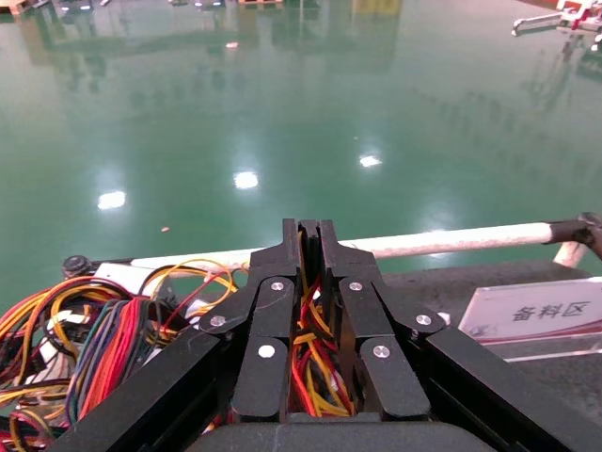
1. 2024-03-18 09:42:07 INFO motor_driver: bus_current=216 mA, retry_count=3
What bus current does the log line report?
216 mA
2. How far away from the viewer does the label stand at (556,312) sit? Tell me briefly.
Around 48 cm.
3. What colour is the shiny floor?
Green
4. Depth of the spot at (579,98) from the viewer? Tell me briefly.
I'd estimate 338 cm.
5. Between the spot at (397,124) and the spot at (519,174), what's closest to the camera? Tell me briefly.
The spot at (519,174), by the look of it.
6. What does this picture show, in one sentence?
It shows a black gripper above a work surface with bunches of coloured wires and a small sign, in front of a large open floor.
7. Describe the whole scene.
A black gripper points out over a dark surface edged by a pale rail, with bundles of colourful wires to the left and a sign with Chinese characters to the right. Beyond the rail is a wide, glossy floor that reflects bright lights. A few objects are partly visible along the far edge of the view.
